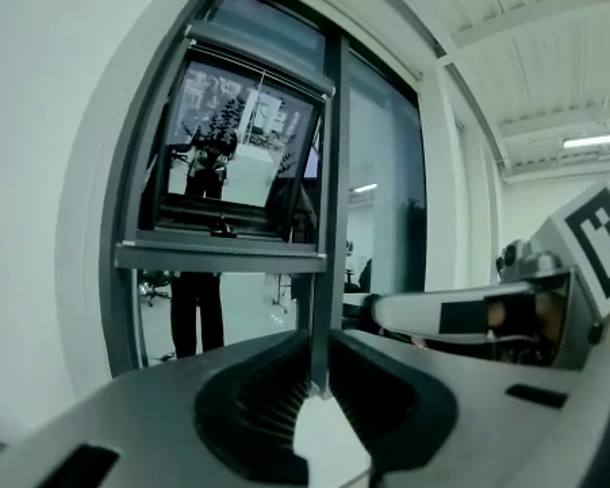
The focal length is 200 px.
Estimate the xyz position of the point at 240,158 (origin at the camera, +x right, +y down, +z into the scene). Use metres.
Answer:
(-0.236, -0.303, 0.681)

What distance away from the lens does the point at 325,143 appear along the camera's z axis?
0.833m

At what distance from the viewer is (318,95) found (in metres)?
0.816

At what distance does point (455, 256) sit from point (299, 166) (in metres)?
1.094

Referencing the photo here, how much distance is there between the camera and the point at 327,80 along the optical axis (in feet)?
2.677

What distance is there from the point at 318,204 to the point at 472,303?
29.95 inches

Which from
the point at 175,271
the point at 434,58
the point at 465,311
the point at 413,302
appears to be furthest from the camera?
the point at 434,58

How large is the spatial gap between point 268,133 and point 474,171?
2.210 metres

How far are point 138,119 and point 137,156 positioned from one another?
0.109m

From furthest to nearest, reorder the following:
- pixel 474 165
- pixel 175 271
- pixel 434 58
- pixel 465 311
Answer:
pixel 474 165 → pixel 434 58 → pixel 175 271 → pixel 465 311

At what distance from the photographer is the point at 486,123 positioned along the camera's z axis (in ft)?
5.624

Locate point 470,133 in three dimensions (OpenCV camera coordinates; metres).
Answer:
(1.856, -1.228, 1.695)

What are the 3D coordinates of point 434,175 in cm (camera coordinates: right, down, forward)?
(90.0, -47.0, 121.1)

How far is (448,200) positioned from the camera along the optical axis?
114.2 cm

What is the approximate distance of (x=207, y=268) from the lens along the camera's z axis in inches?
24.40

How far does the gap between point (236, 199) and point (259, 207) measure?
0.090m

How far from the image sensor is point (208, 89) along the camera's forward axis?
0.588 metres

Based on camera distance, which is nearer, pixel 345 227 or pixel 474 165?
pixel 345 227

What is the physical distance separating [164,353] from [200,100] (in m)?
0.965

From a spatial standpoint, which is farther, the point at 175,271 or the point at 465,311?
the point at 175,271

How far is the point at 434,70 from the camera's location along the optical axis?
110.6cm

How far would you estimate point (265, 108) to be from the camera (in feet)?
2.324

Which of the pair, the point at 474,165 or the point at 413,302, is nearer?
the point at 413,302
